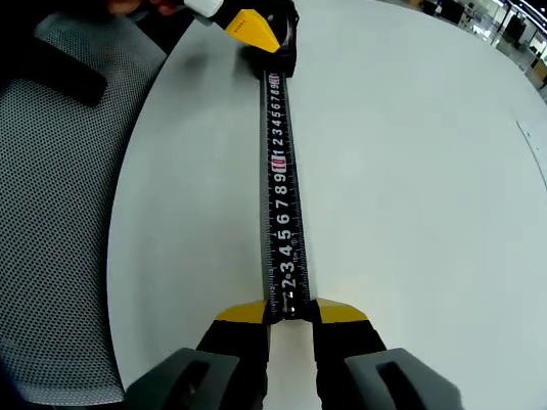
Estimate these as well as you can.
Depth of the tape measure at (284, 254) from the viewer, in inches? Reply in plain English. The distance from the camera to the tape measure at (284, 254) is 4.8 in.
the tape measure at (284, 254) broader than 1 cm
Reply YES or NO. YES.
